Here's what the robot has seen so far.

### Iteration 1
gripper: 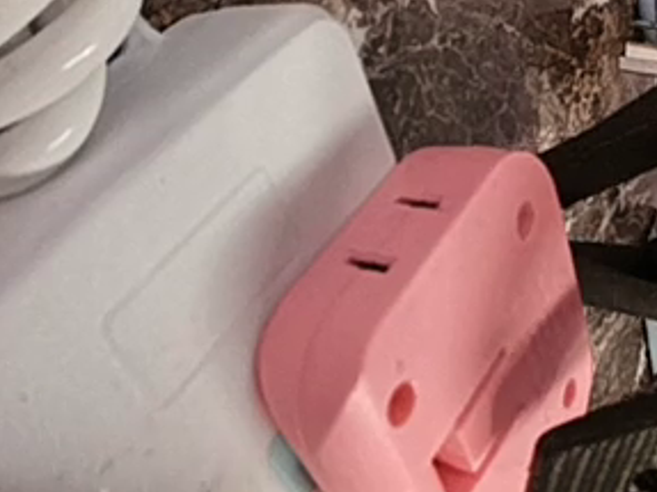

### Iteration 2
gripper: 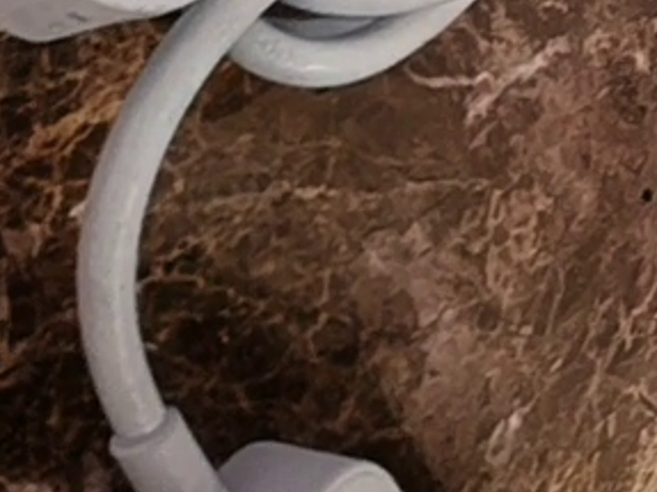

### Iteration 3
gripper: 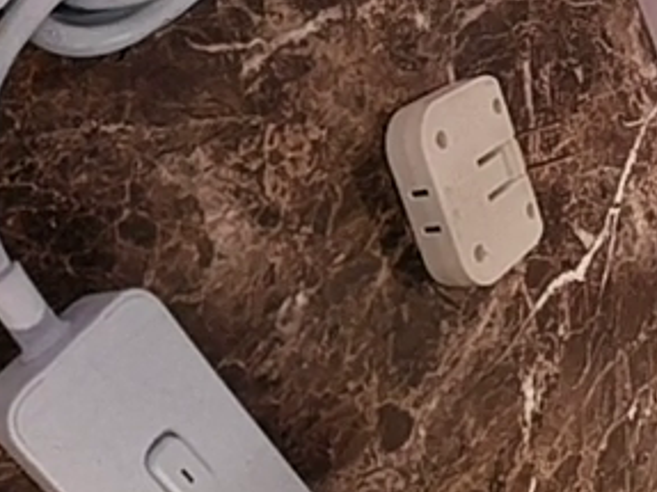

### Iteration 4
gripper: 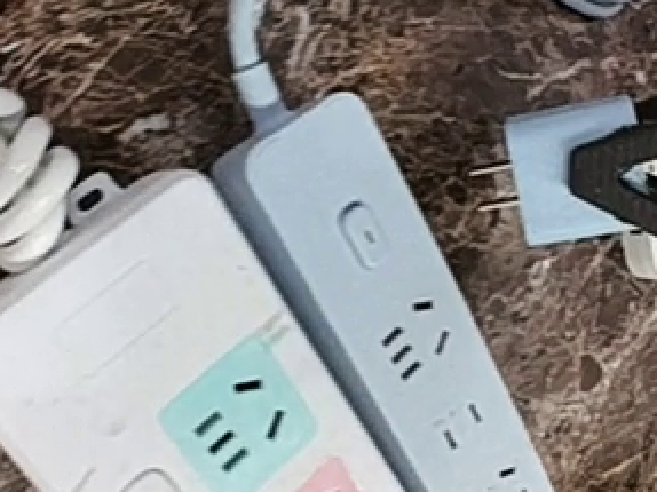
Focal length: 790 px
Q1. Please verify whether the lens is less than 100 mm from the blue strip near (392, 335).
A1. No.

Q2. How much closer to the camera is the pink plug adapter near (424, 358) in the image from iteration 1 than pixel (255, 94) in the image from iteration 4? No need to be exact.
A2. 116 mm.

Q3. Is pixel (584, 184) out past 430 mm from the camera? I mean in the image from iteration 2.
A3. No.

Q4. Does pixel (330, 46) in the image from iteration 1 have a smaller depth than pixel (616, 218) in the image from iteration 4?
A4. Yes.

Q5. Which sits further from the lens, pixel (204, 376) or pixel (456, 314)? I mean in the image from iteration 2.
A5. Pixel (456, 314).

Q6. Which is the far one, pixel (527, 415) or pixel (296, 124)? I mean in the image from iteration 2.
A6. Pixel (527, 415).

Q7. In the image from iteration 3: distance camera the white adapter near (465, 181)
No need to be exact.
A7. 254 mm.

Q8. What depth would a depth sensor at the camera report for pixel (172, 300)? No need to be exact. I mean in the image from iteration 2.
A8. 115 mm.

